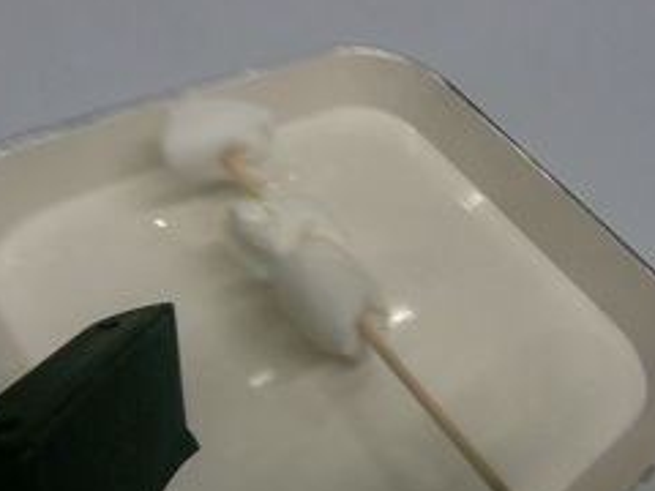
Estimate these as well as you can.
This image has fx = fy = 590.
### If this photo were mirrored left to right, would the marshmallow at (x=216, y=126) end up on the right half?
yes

### To set a sponge in the same half of the image as the marshmallow, should the robot put it in the right or left half?
left

